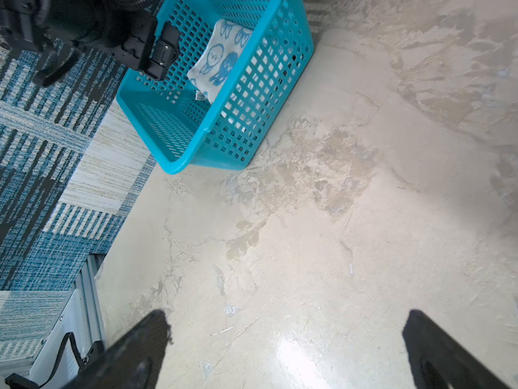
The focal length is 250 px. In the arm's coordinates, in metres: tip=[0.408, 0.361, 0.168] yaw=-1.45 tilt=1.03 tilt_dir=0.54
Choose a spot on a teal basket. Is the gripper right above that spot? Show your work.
Teal basket: at (240, 2)
Where the gripper would land: (382, 315)
Gap right in the image ≈ -0.134 m
Gap up in the image ≈ 0.423 m
Image right, in the arm's axes = (cos(yaw), sin(yaw)) = (cos(-1.45), sin(-1.45)) = (0.121, -0.993)
Image up, in the arm's axes = (-sin(yaw), cos(yaw)) = (0.993, 0.121)
Move = gap right × image right + gap up × image up = -0.134 × (0.121, -0.993) + 0.423 × (0.993, 0.121) = (0.404, 0.184) m
New position = tip + move = (0.408, 0.361) + (0.404, 0.184) = (0.812, 0.545) m
Length of the move = √(0.404² + 0.184²) = 0.444 m
Lined up (within 0.02 m)? 0.444 ≥ 0.02, so no
